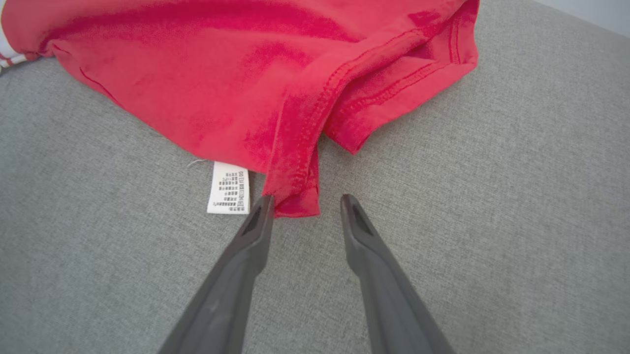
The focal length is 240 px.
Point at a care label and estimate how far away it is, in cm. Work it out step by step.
Location: (228, 202)
Endpoints: (227, 214), (230, 164)
Span in pixels = sqrt((230 - 227)^2 + (214 - 164)^2) = 50 px
Real span ≈ 2.7 cm
Distance = focal length * real span / span in pixels = 240 * 2.7 / 50 = 13.0 cm
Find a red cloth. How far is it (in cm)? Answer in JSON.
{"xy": [246, 75], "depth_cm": 13.9}
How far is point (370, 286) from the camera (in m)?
0.07
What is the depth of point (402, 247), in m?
0.12
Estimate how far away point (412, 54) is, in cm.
15.1
